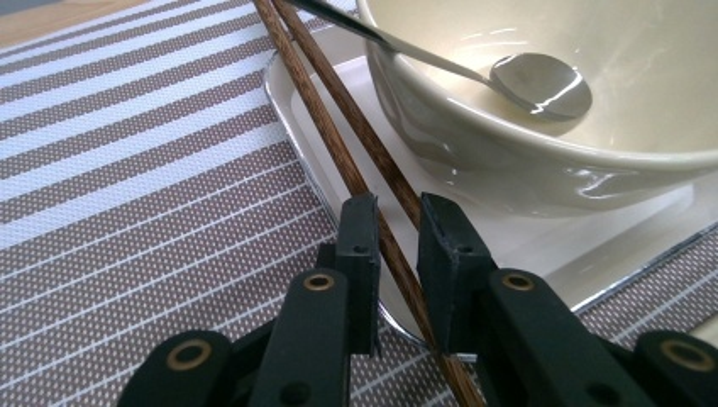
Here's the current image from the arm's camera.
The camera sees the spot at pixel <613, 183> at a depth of 3.3 inches.
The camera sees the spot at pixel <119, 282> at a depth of 5.1 inches.
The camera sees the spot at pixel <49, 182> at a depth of 5.9 inches.
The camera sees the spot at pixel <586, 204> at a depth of 3.9 inches.
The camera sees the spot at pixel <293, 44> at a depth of 6.5 inches.
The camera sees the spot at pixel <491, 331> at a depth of 2.6 inches.
